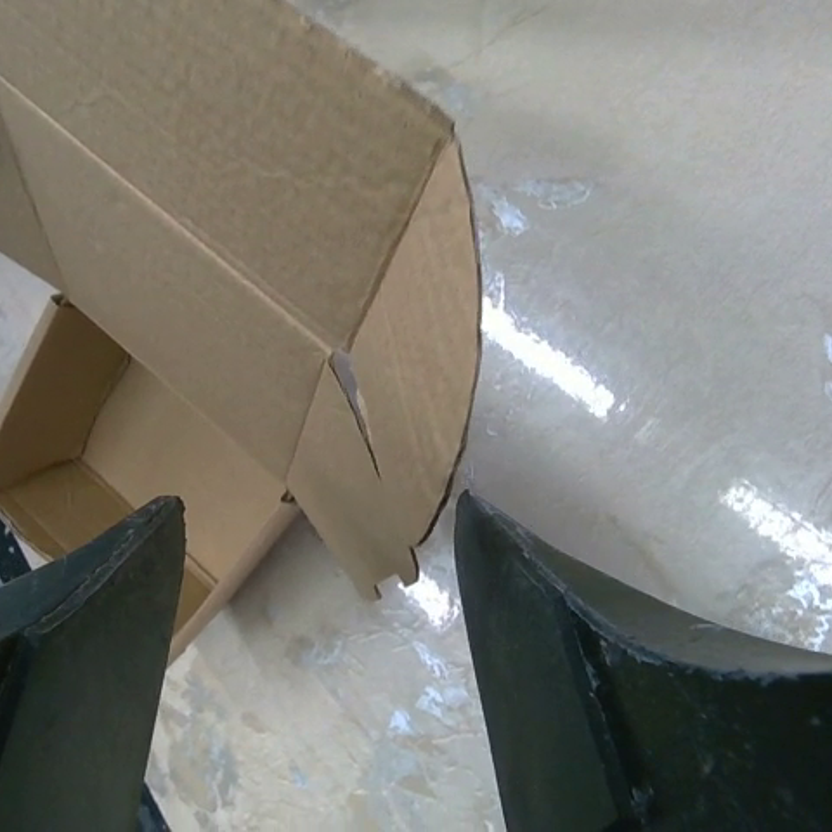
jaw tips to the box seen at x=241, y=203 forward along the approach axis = 2.2 cm
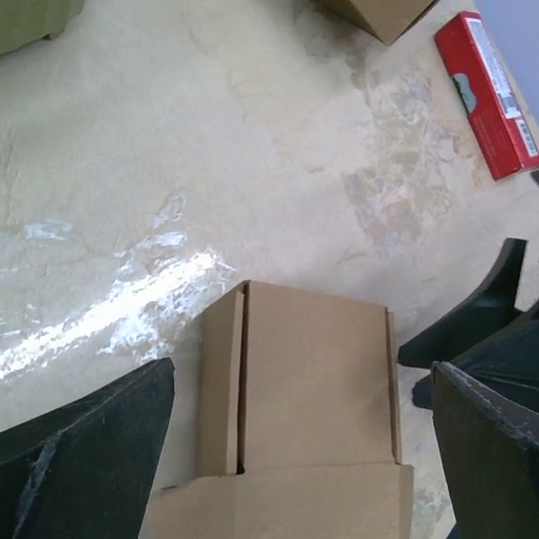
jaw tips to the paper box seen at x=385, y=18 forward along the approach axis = 33.0 cm
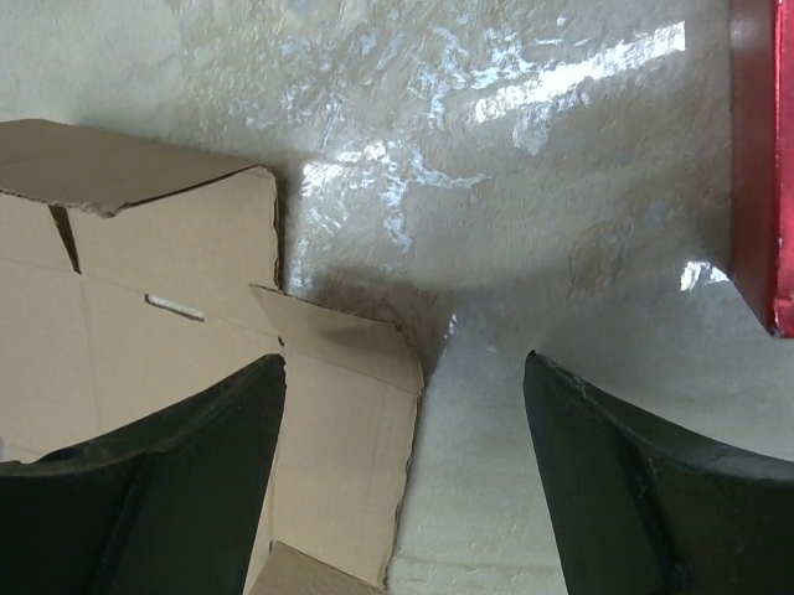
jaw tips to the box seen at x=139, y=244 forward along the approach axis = 6.1 cm
